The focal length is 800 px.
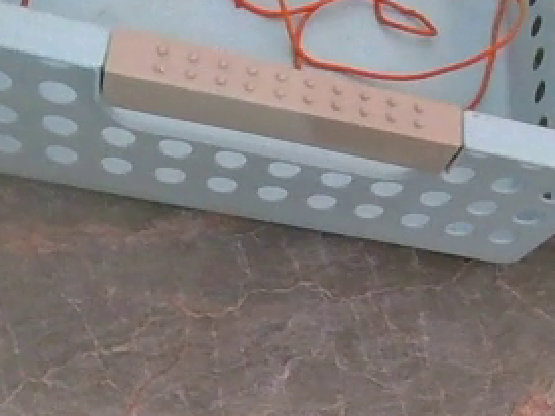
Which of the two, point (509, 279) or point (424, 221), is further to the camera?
point (509, 279)

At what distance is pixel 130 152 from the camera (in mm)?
215

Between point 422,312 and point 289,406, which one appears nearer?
point 289,406

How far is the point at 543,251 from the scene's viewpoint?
0.272 metres

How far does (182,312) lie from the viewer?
0.768 ft

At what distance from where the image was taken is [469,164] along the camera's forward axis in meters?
0.190

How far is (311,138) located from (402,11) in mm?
140

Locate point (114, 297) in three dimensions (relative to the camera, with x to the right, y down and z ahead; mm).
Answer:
(-47, 26, 232)

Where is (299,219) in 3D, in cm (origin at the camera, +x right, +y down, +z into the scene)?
(0.7, 0.4, 24.4)

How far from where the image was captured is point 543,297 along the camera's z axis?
0.263 metres

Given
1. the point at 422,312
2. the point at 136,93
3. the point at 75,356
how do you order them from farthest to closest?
the point at 422,312 → the point at 75,356 → the point at 136,93

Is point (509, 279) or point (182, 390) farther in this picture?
point (509, 279)

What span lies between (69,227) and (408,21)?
0.148 metres

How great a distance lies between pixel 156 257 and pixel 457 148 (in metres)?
0.103

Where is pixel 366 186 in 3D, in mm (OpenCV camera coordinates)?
(25, -6, 219)

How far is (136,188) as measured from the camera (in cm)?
23.6

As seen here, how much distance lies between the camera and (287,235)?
0.831ft

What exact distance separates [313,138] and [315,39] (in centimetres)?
11.8

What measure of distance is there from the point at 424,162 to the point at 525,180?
0.038m

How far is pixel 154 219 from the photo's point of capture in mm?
246

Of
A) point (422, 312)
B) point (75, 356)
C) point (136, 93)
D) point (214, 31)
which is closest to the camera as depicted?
point (136, 93)

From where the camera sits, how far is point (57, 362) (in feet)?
0.721
